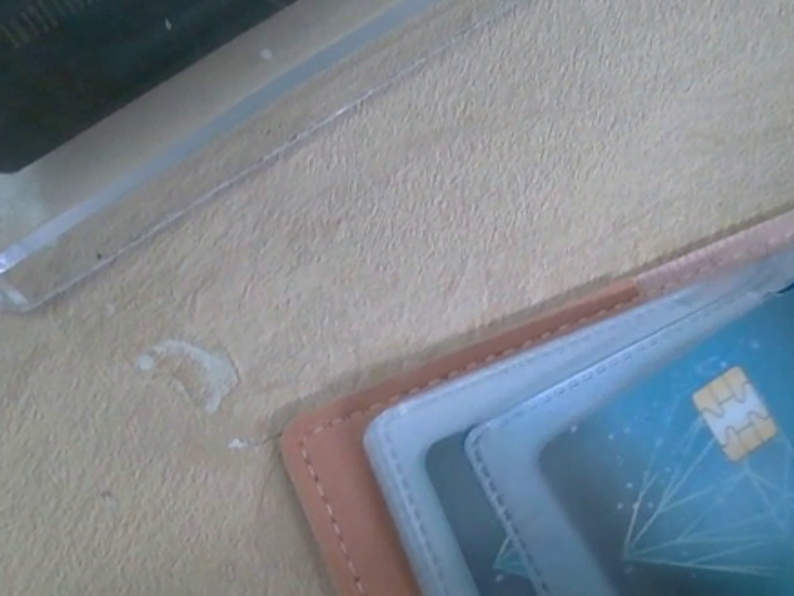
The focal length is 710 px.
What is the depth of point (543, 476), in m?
0.094
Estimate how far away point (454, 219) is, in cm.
11.0
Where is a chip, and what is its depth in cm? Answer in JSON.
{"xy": [736, 418], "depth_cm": 9.6}
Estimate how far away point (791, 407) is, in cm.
9.7
